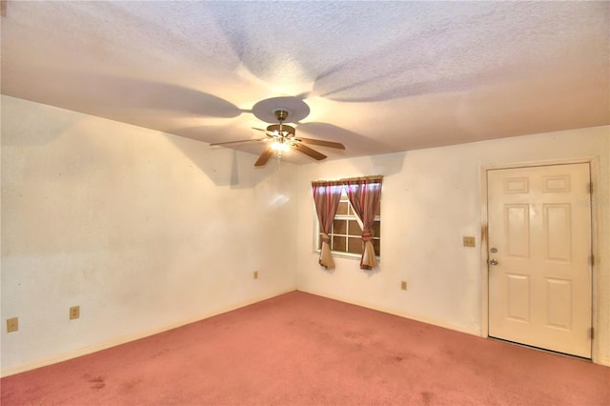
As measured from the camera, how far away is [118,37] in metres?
1.45

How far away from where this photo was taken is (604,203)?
262 centimetres

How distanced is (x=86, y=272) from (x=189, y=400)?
5.35 feet

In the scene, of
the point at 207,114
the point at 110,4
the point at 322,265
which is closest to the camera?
the point at 110,4

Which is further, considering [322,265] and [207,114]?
[322,265]

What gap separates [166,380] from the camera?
221 centimetres

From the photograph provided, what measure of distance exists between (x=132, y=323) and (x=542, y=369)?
4.08 meters

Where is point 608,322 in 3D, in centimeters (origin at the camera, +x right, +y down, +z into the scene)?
(289, 114, 257)

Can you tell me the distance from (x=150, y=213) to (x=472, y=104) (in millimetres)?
3399

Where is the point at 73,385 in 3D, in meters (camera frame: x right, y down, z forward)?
(-1.83, 1.44, 2.13)

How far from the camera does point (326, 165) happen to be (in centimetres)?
463

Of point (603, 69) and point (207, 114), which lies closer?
point (603, 69)

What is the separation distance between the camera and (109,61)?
66.0 inches

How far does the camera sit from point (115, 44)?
59.2 inches

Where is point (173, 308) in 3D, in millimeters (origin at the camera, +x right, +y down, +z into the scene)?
(-1583, 1273, 3258)

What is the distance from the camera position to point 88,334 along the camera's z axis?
2619 millimetres

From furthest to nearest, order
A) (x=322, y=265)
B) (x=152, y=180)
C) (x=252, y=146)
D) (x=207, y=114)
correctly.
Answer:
(x=322, y=265) → (x=252, y=146) → (x=152, y=180) → (x=207, y=114)

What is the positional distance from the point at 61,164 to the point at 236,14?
7.74 ft

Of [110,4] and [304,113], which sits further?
[304,113]

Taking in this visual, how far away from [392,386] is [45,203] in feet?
11.1

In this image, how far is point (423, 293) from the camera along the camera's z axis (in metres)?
3.60

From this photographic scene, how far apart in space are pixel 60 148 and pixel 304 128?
2.33 m

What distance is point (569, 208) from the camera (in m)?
2.77
